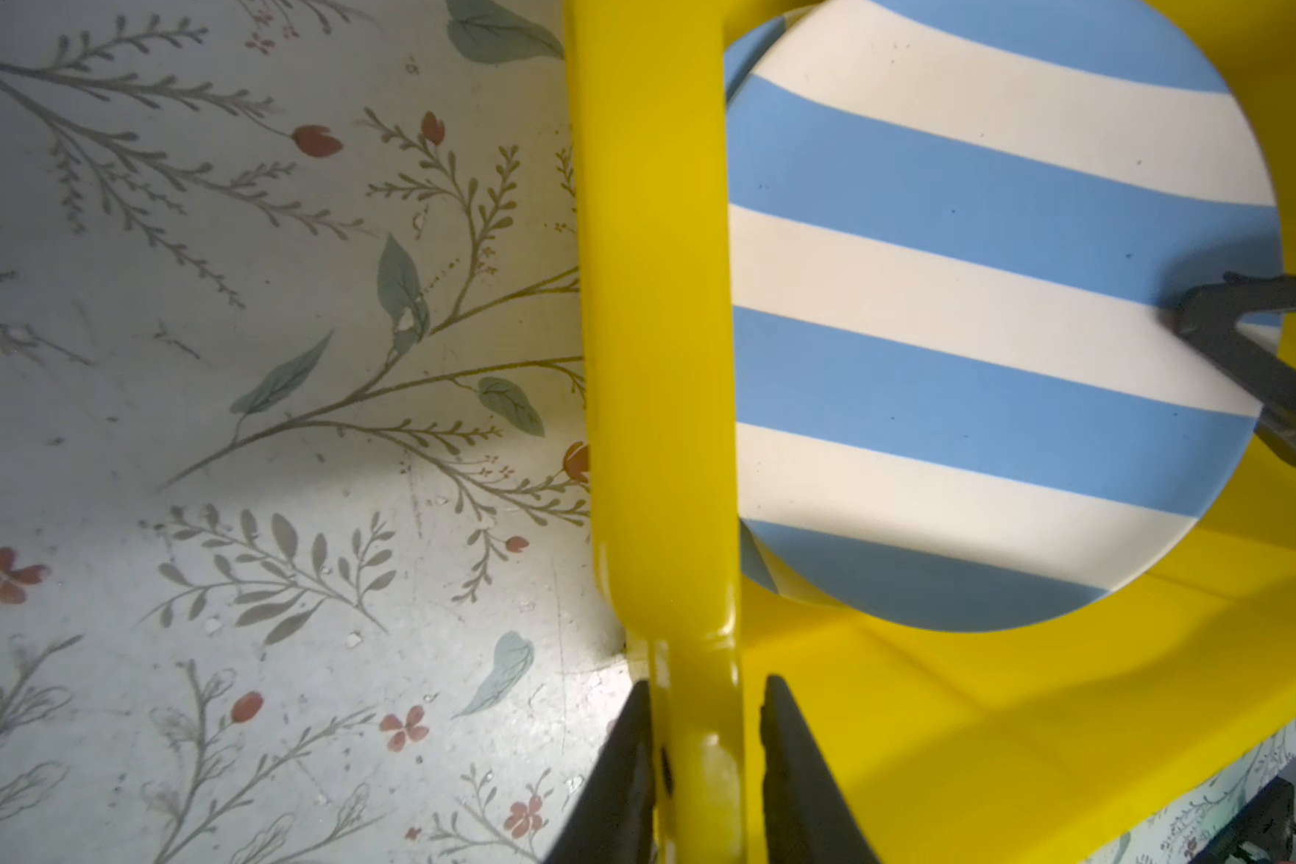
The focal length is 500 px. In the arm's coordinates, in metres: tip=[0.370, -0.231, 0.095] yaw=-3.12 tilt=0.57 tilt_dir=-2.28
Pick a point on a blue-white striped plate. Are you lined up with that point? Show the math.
Blue-white striped plate: pixel (995, 288)
Where the gripper would land: (703, 709)
Error right in the image ≈ 0.110 m
Error up in the image ≈ 0.087 m
Image right, in the arm's axes = (cos(yaw), sin(yaw)) = (cos(-3.12), sin(-3.12)) = (-1.000, -0.022)
Image up, in the arm's axes = (-sin(yaw), cos(yaw)) = (0.022, -1.000)
Move = error right × image right + error up × image up = 0.110 × (-1.000, -0.022) + 0.087 × (0.022, -1.000) = (-0.108, -0.089) m
New position = tip + move = (0.370, -0.231) + (-0.108, -0.089) = (0.262, -0.320) m
Length of the move = √((-0.108)² + (-0.089)²) = 0.140 m
Lined up (within 0.02 m)? 0.140 ≥ 0.02, so no
